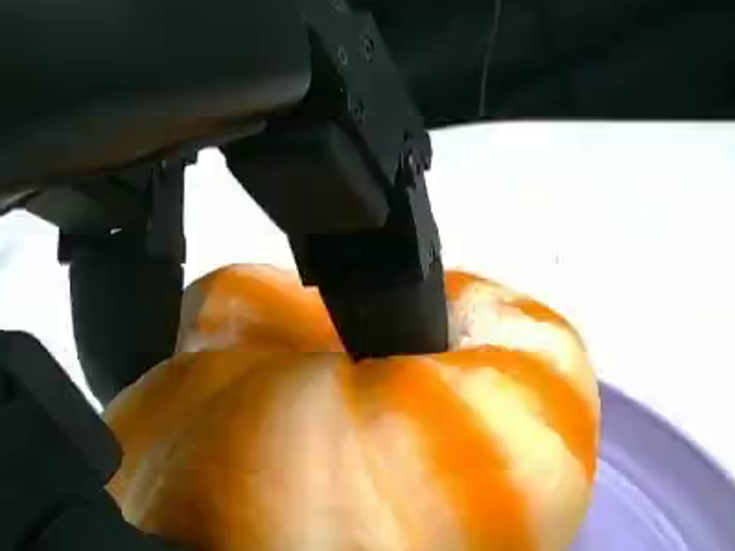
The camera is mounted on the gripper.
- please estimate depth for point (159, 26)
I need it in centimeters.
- About 7.1 cm from the camera.
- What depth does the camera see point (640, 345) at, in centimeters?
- Maybe 32.7 cm.
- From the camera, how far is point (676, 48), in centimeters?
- Roughly 64.6 cm from the viewpoint.
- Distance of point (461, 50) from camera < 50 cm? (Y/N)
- N.
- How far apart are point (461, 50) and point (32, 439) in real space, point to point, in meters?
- The distance is about 0.611 m.
